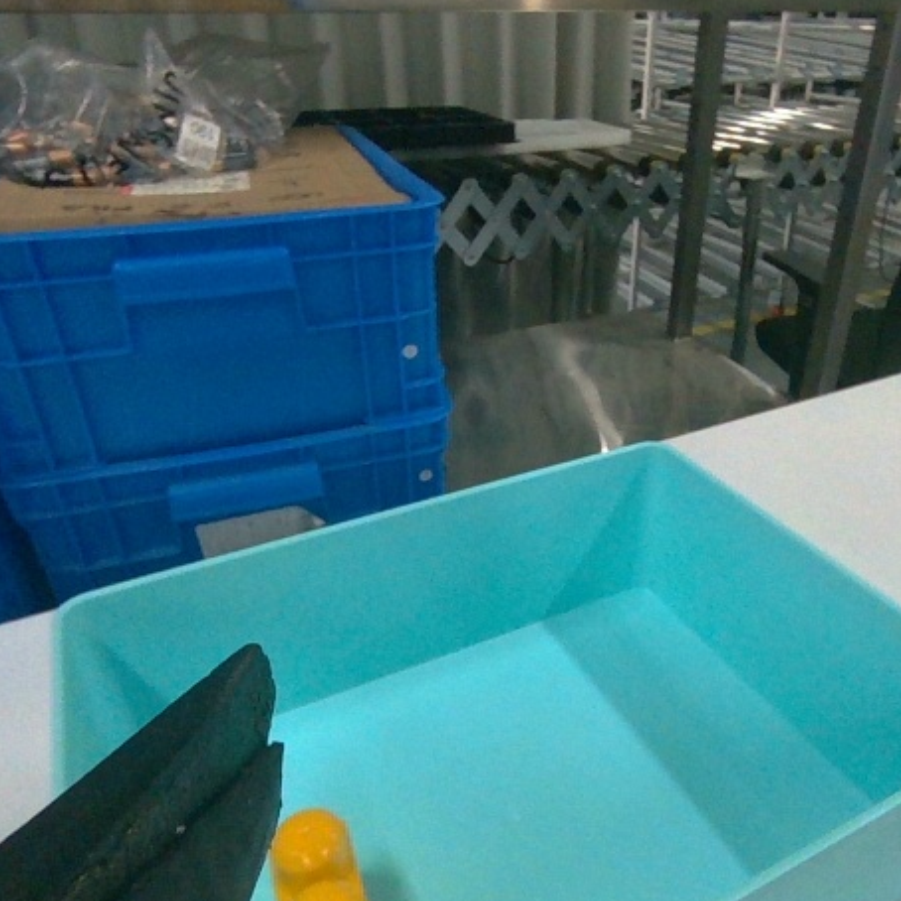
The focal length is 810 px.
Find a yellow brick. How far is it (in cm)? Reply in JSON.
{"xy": [318, 872], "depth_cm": 28.3}
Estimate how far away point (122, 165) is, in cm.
64.8
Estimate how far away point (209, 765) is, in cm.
8.3
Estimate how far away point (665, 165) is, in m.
1.676
